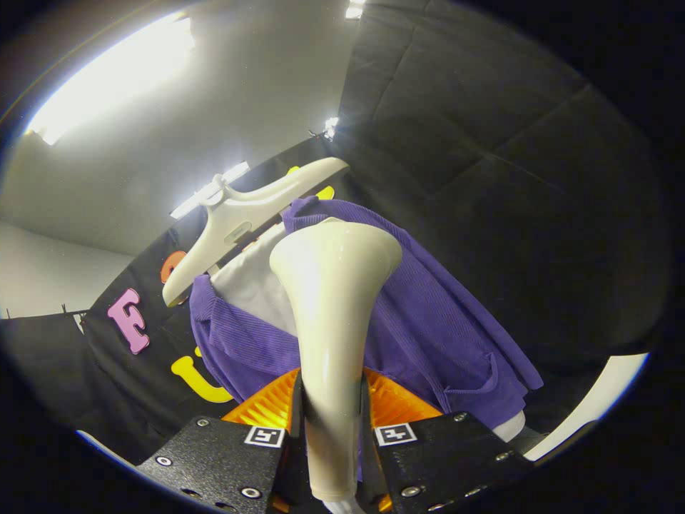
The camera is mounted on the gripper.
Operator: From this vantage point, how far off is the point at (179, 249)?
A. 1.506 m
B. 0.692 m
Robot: B.
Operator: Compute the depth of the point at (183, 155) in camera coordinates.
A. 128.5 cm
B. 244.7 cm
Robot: A.
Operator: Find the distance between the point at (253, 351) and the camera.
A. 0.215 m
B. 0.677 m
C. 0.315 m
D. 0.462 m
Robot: A.
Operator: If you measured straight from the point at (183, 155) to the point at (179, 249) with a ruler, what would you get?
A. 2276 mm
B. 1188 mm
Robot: B.
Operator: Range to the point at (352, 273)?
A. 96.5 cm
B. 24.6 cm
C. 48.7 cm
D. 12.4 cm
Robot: D.
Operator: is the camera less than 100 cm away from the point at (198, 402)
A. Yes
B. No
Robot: A.
